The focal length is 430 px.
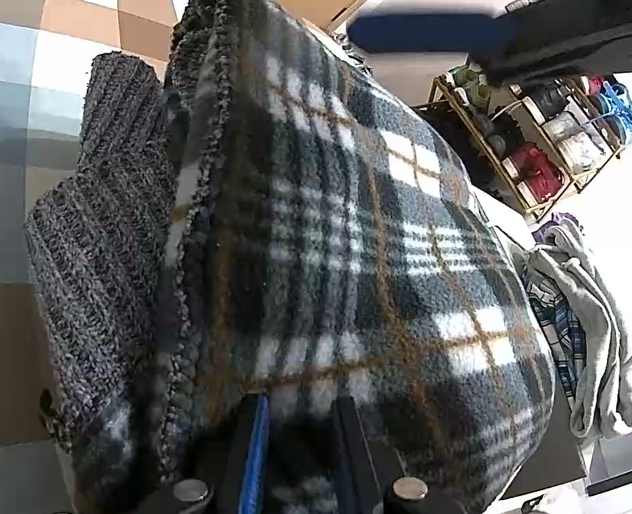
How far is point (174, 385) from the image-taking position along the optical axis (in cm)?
10.7

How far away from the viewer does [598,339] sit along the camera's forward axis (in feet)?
1.357

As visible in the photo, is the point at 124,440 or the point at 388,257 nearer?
the point at 124,440

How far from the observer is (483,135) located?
4.743 ft

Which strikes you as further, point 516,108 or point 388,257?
point 516,108

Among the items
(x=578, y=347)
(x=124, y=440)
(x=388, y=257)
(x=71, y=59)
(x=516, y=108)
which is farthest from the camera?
(x=516, y=108)

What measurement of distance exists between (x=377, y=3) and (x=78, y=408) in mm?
2440

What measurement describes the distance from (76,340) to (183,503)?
62 mm

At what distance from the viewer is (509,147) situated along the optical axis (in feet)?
4.679

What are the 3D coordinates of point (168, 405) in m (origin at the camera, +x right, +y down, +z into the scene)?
(-0.039, 0.039, 0.104)

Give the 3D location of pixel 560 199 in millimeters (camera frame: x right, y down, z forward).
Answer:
(860, -221, 1339)

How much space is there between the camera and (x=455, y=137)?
1554mm

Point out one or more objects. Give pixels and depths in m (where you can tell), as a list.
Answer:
- shelf rack [558, 142]: 1.314 m
- dark plaid fleece garment [350, 218]

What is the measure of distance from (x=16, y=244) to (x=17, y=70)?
124mm

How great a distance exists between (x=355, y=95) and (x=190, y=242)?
0.095 m

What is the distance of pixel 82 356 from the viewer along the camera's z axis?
0.361 ft

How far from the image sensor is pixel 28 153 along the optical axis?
0.177 m

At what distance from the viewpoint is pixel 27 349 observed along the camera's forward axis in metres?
0.137
